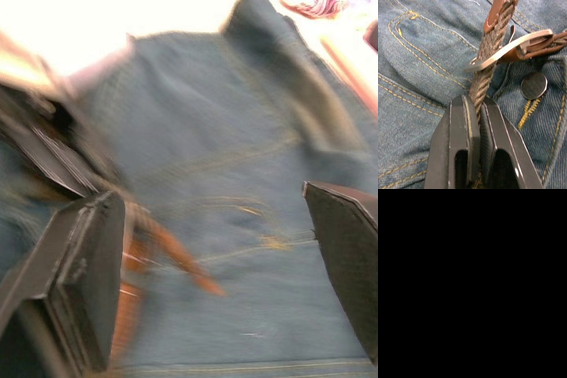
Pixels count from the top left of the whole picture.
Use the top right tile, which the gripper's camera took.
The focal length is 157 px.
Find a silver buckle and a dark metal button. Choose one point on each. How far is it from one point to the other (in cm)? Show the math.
Silver buckle: at (512, 45), depth ≈ 7.4 cm
Dark metal button: at (534, 86), depth ≈ 8.7 cm
Difference in the image plane ≈ 2.5 cm
Depth difference = 8.7 − 7.4 = 1.3 cm
Straight-line distance = √(difference in the image plane² + depth difference²) = √(2.5² + 1.3²) = 2.8 cm
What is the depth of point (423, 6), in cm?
16.9
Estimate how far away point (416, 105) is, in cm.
11.2
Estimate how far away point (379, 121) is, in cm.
10.9
